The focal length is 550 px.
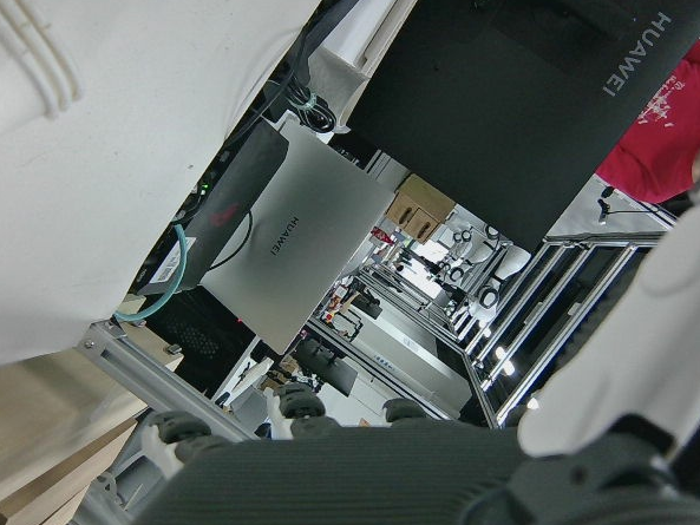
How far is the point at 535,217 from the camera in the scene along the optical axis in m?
0.718

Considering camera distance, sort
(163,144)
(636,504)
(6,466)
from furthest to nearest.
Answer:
(6,466) → (163,144) → (636,504)

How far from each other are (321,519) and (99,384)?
0.592 m

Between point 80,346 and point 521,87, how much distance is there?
0.587 m

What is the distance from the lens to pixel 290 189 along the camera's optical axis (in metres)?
0.873

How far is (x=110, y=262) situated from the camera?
487mm

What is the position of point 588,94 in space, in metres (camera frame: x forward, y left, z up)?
(0.673, -0.294, 0.207)

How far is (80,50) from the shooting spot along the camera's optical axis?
305 mm

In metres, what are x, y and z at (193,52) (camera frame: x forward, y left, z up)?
(0.396, 0.113, 0.151)

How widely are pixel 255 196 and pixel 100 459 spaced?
429mm

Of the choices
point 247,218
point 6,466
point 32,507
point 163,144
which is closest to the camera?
point 163,144

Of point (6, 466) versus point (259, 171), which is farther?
point (259, 171)

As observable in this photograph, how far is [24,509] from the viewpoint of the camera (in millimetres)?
610

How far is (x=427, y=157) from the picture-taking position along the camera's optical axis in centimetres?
74.4

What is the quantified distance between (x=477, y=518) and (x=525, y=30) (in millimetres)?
704

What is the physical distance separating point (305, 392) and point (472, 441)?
135mm

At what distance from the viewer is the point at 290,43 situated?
525 millimetres

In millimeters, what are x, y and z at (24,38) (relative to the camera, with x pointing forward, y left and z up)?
(201, 119, 82)

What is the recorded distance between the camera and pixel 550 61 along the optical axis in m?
0.678

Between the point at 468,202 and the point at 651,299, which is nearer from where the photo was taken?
the point at 651,299

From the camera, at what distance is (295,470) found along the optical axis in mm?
101

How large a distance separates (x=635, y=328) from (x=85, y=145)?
356mm

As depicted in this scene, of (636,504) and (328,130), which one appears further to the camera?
(328,130)
